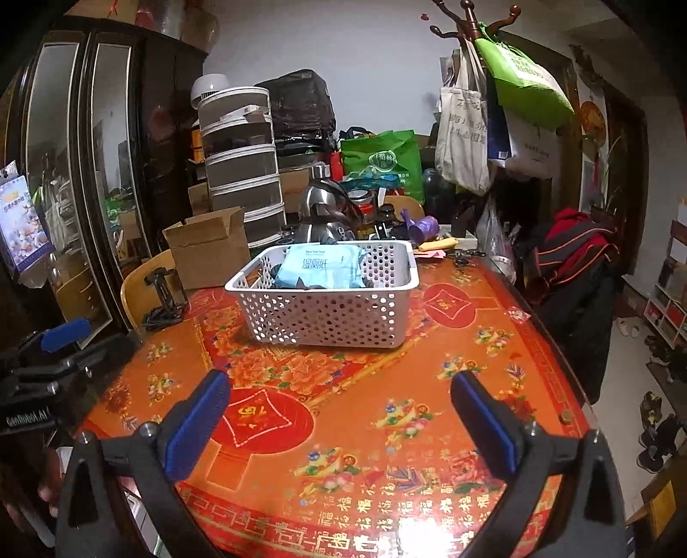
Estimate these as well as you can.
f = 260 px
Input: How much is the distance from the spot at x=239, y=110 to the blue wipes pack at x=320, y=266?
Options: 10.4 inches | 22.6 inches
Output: 22.6 inches
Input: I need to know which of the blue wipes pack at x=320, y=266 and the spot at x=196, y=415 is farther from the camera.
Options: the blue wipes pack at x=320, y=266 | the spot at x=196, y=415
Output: the blue wipes pack at x=320, y=266
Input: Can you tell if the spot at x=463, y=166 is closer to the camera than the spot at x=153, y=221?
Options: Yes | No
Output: Yes
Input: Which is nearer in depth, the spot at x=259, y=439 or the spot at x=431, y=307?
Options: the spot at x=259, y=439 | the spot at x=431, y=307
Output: the spot at x=259, y=439
